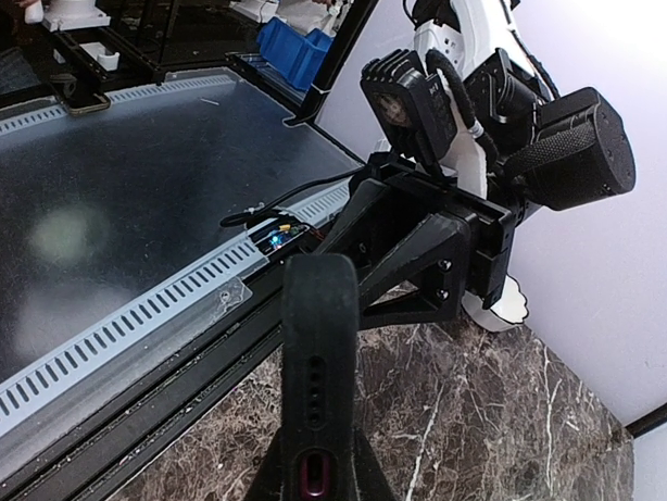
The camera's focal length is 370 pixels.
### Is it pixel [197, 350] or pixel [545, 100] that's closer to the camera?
pixel [545, 100]

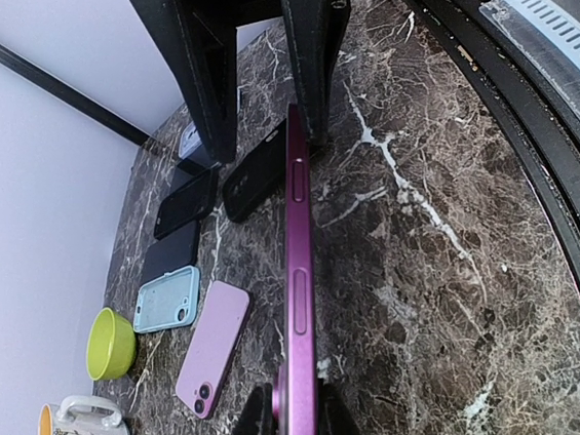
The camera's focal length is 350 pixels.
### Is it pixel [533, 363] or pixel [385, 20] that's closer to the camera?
pixel [533, 363]

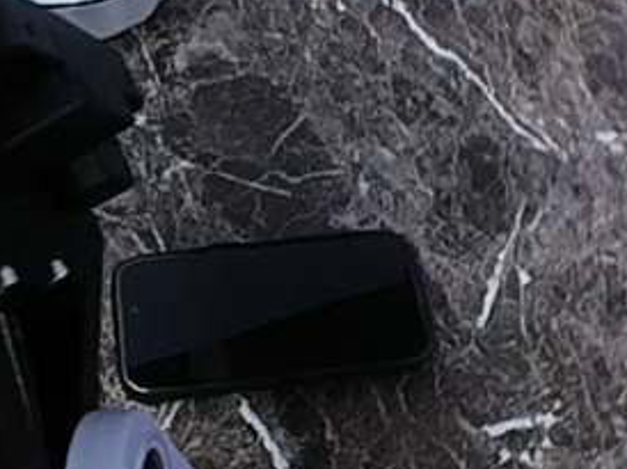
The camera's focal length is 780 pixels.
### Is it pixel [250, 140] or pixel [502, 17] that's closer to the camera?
pixel [250, 140]

